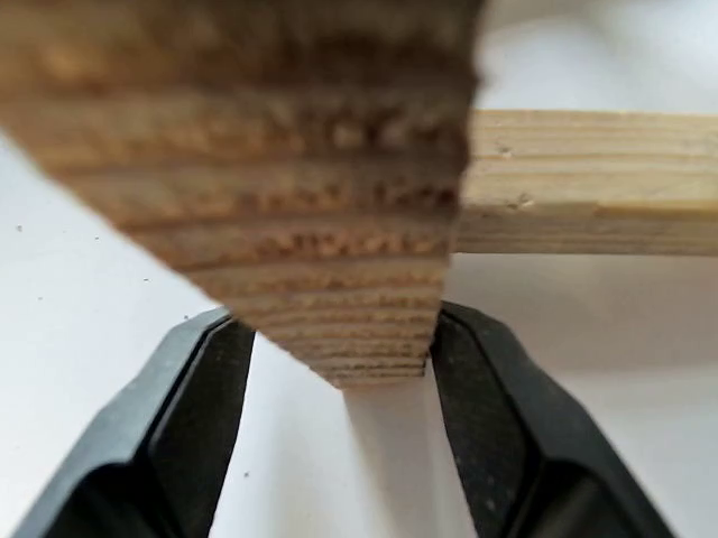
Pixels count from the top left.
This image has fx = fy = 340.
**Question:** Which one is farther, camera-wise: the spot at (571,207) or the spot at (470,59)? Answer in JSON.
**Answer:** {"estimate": "spot at (571,207)"}

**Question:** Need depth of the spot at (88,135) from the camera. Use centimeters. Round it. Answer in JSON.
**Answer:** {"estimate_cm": 3}

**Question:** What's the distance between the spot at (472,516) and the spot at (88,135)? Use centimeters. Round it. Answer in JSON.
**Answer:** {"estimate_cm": 9}

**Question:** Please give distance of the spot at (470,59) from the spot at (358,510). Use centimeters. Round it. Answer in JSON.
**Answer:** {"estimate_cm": 10}

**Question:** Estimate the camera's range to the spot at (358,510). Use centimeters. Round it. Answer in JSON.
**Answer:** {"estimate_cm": 9}

